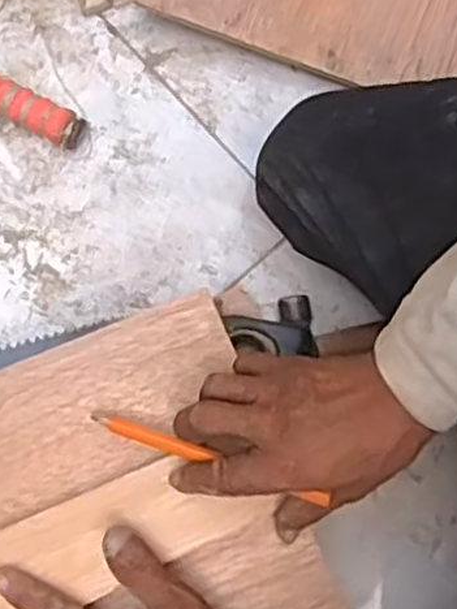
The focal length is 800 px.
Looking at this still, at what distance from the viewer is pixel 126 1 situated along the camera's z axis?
698 mm

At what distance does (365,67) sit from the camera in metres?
0.688

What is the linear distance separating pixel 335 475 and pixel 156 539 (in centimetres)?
13.4

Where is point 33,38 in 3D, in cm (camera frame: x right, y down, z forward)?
(-17.7, -24.2, 68.7)

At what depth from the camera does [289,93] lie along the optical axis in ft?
2.333

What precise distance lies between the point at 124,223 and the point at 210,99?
13.6 cm

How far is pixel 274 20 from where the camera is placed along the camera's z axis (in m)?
0.671

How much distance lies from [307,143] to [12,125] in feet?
0.880

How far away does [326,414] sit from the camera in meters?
0.482

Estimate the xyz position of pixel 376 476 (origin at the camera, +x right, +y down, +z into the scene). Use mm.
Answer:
(84, 97, 492)

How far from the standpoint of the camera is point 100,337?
558mm

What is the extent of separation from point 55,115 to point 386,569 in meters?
0.451

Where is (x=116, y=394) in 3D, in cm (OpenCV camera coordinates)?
(-7.8, 6.1, 55.6)

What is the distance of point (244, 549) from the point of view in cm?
55.2

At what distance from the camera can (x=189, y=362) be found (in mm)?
564

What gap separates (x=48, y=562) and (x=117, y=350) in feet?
0.467

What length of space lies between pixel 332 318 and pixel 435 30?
0.269 metres

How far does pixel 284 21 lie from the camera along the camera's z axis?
673 millimetres
